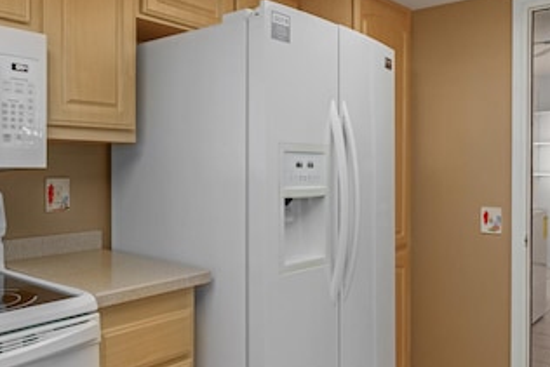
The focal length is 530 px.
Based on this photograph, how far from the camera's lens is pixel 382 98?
2.35m

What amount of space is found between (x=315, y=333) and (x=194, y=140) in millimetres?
828

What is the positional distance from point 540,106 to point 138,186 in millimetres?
6356

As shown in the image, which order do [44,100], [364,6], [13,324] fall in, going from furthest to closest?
[364,6] > [44,100] > [13,324]

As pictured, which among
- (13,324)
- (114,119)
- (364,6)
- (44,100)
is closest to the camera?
(13,324)

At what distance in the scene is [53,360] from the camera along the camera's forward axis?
4.48ft

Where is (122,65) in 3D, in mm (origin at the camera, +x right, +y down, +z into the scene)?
(-566, -439, 1921)

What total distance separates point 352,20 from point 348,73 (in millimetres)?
691

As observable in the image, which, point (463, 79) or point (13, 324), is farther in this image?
point (463, 79)

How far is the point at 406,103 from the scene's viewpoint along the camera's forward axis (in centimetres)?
311

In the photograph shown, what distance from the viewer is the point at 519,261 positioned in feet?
9.23

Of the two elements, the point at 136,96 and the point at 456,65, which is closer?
the point at 136,96

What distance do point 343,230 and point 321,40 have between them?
0.71 meters

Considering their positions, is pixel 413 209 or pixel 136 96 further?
pixel 413 209

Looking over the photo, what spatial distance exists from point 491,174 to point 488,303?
0.68 meters

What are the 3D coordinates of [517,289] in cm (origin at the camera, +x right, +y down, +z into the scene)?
(122, 53, 283)

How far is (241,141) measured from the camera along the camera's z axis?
5.84 feet

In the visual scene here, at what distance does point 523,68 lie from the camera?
110 inches

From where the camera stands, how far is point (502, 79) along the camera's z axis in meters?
2.85

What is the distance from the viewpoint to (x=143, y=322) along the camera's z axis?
1657 mm

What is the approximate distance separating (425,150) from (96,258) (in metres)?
1.95

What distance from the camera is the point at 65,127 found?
5.79ft

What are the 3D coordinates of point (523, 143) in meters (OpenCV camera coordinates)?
(1.25, -0.21, 2.80)
